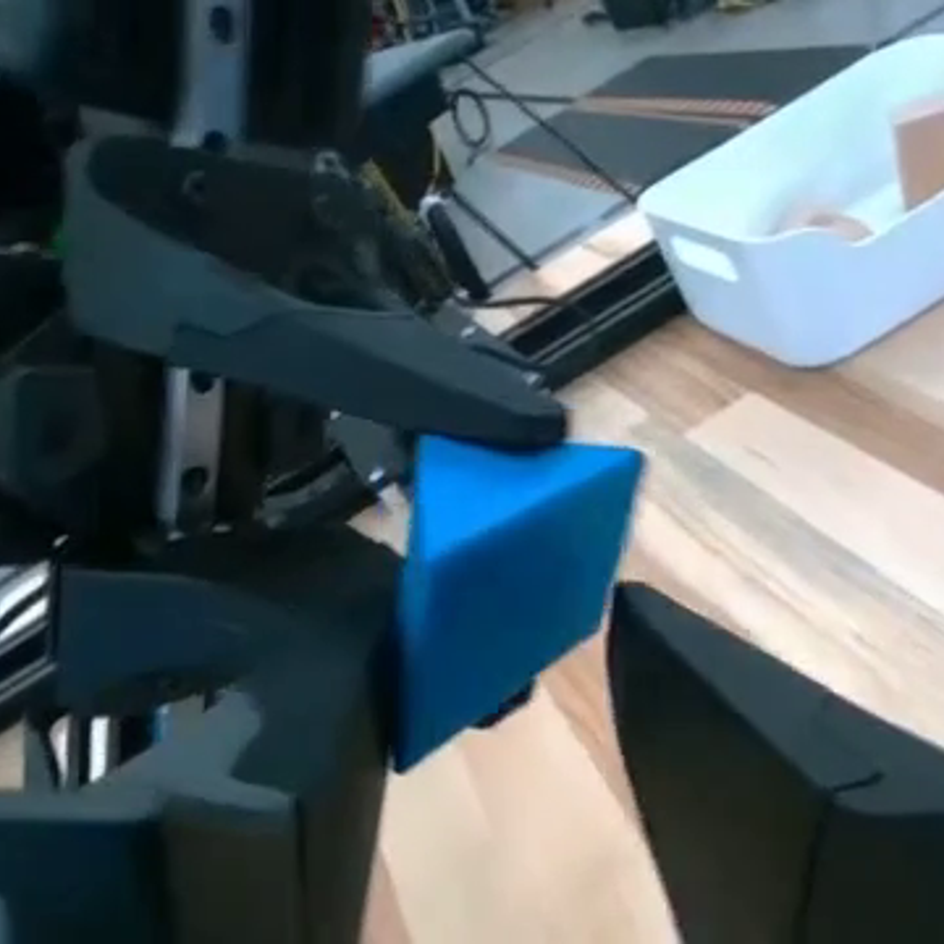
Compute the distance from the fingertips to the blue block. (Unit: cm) 2.4 cm
